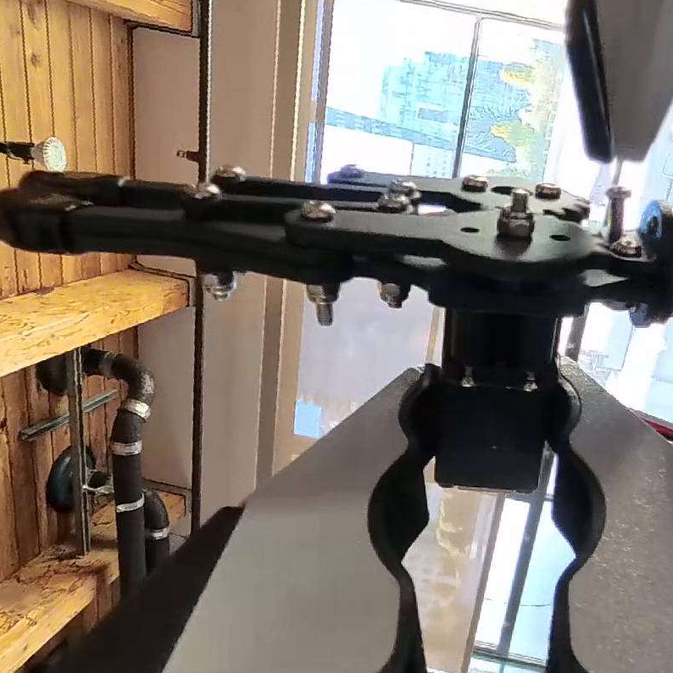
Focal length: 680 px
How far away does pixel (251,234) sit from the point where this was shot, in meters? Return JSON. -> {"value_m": 0.117}
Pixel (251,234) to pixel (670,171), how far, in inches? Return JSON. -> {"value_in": 142.3}
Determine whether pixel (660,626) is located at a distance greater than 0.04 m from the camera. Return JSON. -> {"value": true}
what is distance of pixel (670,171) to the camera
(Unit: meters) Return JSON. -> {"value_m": 3.211}
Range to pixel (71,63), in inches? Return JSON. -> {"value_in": 127.5}
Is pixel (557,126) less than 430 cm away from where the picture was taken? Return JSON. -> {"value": true}
